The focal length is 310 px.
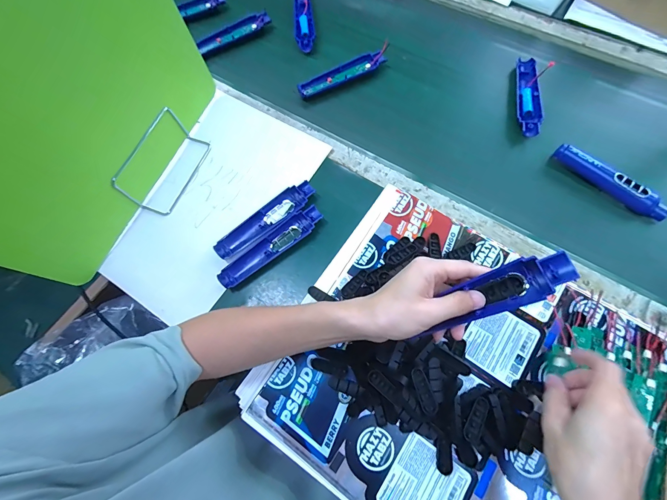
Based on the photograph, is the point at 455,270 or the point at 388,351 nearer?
the point at 455,270

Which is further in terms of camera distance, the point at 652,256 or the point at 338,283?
the point at 652,256

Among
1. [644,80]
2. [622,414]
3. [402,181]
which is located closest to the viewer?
[622,414]

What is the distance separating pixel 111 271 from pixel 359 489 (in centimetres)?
45.3

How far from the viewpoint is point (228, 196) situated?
512mm

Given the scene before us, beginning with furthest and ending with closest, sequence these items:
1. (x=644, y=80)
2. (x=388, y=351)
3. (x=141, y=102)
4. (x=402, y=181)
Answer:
(x=644, y=80), (x=402, y=181), (x=141, y=102), (x=388, y=351)

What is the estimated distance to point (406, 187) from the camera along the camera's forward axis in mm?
495

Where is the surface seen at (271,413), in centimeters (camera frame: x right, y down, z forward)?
(-7.6, 20.0, 38.9)

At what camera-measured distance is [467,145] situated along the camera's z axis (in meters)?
0.74

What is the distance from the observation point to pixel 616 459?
0.817 feet

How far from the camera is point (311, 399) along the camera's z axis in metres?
0.40

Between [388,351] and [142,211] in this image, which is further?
[142,211]

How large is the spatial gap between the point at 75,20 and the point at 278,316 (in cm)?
31.0

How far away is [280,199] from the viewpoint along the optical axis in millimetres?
490

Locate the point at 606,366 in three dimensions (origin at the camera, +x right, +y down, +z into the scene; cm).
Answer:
(25.0, 10.6, 28.5)

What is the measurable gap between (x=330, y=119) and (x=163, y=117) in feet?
1.00

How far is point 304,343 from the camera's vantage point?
33.5 cm

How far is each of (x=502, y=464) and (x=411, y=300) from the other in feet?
0.79

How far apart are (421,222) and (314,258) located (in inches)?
6.61

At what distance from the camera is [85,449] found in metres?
0.24

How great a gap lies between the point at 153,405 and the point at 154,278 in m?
0.23

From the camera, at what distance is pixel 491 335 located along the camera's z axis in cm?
40.8

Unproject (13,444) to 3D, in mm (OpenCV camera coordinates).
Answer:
(-208, 126, 209)
